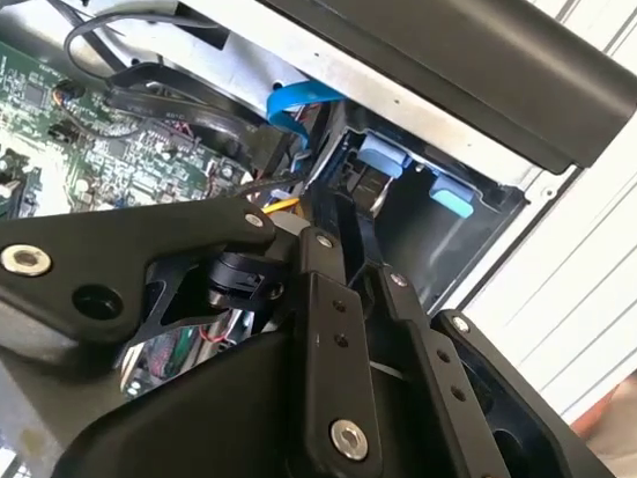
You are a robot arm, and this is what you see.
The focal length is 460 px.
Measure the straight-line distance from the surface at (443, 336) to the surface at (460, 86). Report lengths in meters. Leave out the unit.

0.077

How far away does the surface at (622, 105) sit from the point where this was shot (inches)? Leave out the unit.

5.5

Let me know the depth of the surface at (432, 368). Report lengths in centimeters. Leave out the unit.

8.9

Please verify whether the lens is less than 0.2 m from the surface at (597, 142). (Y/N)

Y

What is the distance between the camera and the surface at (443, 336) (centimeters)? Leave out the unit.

10.3

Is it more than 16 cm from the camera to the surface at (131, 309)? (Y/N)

N

